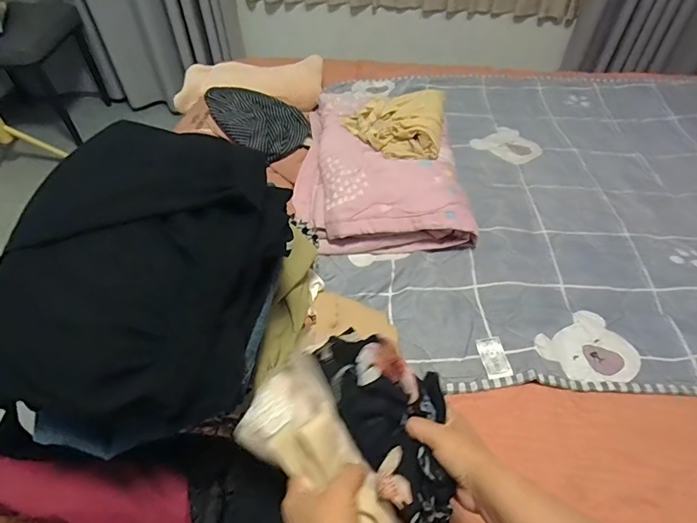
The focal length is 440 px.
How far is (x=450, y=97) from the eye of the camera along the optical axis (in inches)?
51.76

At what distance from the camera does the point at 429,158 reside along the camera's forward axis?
92.7 cm

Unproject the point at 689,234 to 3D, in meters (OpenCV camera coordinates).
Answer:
(0.717, -0.056, 0.928)

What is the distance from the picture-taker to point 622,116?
124.8cm

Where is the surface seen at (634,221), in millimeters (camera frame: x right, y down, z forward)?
(618, -85, 954)

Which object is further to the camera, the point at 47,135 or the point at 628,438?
the point at 47,135

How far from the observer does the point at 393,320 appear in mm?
776

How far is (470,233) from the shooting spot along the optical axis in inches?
33.99

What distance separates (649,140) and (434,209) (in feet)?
2.387

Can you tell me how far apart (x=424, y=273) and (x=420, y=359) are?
0.182 meters

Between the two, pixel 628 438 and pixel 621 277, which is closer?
pixel 628 438

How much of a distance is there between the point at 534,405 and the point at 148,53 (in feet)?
7.136

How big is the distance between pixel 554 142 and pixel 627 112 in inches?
11.54

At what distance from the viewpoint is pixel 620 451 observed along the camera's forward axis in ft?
2.054

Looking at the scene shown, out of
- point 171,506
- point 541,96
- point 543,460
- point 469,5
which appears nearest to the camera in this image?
point 171,506

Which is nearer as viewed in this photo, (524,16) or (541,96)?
(541,96)

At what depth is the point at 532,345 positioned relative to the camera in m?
0.727

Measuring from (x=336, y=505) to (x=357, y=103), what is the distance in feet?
2.938

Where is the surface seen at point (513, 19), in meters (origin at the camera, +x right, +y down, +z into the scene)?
(0.741, -1.085, 1.982)

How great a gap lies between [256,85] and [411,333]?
0.833 meters

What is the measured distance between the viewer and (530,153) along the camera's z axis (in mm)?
1116

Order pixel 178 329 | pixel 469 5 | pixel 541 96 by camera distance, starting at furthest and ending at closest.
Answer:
pixel 469 5, pixel 541 96, pixel 178 329

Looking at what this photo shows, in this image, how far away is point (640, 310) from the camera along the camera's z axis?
31.38 inches
